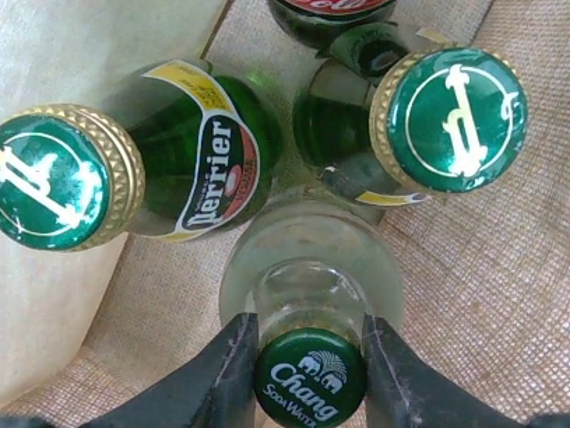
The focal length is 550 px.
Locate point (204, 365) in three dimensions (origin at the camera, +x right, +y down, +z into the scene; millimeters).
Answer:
(-15, 28, 101)

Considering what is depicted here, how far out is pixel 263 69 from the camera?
0.27 meters

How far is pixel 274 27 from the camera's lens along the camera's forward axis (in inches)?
10.56

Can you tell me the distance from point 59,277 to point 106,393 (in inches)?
2.62

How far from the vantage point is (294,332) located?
117 millimetres

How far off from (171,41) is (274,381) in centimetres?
18.1

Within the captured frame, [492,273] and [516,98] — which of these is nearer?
[516,98]

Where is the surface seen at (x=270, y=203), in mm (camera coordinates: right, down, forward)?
(-5, -4, 203)

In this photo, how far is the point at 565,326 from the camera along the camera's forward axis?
0.13 m

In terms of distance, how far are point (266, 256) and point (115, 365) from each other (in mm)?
154

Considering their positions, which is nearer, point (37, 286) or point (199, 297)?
point (37, 286)

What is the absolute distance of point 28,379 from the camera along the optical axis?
0.24m

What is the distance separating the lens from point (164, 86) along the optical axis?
0.15 metres

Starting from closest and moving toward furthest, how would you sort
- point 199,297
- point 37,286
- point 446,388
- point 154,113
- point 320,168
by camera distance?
point 446,388
point 154,113
point 320,168
point 37,286
point 199,297

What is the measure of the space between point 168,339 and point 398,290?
16.6 cm

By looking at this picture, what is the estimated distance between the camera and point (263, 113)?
0.19m

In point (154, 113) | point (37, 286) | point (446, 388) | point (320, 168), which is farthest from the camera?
point (37, 286)

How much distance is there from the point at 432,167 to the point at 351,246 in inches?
3.23

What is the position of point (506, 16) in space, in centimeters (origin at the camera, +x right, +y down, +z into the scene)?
(9.7, -8.7, 24.2)

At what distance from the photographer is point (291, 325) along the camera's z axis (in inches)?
4.97

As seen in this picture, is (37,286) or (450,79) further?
(37,286)

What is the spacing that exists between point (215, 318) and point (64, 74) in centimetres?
15.2

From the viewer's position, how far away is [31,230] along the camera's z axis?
0.10 m
